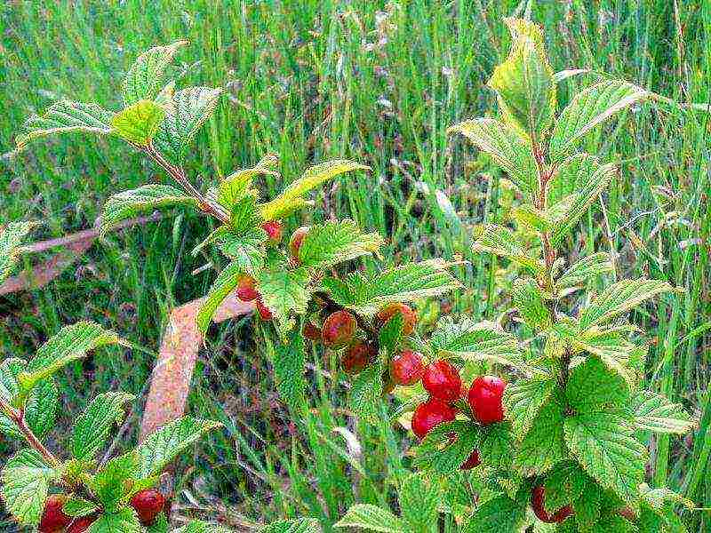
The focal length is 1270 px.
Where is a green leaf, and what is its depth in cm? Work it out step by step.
Location: (525, 81)
Endpoints: (520, 19), (531, 138)
Size in the image = √((531 - 520)² + (138 - 19)²) = 120 px
Actual size ≈ 3.2 cm
Depth = focal length × actual size / size in the image = 1270 × 3.2 / 120 = 33.9 cm
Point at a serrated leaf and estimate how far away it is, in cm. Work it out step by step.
Location: (65, 350)
Endpoints: (18, 378), (103, 328)
Size in the image = √((103 - 18)² + (378 - 328)²) = 99 px
Actual size ≈ 3.1 cm
Depth = focal length × actual size / size in the image = 1270 × 3.1 / 99 = 39.8 cm
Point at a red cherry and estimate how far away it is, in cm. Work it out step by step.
Location: (487, 399)
Endpoints: (486, 376), (487, 423)
Size in the image = √((487 - 486)² + (423 - 376)²) = 47 px
Actual size ≈ 1.4 cm
Depth = focal length × actual size / size in the image = 1270 × 1.4 / 47 = 37.8 cm
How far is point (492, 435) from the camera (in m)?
0.377
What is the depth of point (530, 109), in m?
0.344
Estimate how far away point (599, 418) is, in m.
0.359
